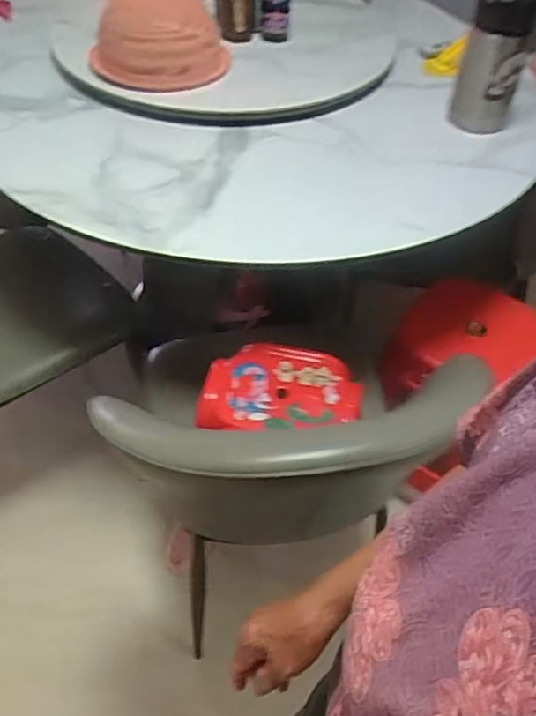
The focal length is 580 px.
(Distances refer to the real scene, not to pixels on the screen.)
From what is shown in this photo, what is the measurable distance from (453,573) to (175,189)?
2.854 feet

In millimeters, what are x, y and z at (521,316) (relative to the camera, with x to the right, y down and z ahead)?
(527, -86, 1185)

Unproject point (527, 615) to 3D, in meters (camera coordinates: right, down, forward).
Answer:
(0.090, 0.089, 0.191)

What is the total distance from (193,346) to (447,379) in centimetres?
61.8

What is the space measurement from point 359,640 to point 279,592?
3.397 ft

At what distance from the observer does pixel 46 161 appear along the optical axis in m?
1.046

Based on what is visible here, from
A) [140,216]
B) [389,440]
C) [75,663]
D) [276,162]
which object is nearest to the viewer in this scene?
[389,440]

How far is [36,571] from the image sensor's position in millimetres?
1265

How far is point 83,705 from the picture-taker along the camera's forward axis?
3.684 ft

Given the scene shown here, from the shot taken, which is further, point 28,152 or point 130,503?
point 130,503

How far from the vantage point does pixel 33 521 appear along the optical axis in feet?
4.318

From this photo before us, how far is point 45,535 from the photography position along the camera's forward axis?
1.308 metres

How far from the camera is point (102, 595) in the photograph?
1.240 metres

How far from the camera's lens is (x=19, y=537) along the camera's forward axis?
129.9 centimetres

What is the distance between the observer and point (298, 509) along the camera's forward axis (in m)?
0.697

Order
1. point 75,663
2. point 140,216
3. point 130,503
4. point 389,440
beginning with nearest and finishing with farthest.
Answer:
point 389,440, point 140,216, point 75,663, point 130,503

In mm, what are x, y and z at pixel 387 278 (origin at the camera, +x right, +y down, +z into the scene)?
(279, -184, 1352)

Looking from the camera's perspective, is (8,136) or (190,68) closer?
(8,136)

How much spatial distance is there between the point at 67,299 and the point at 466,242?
960mm

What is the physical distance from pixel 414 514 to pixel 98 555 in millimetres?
1167

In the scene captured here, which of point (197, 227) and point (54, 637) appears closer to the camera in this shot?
point (197, 227)

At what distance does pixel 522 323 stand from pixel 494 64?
1.587ft

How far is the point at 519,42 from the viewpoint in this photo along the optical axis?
1036 millimetres
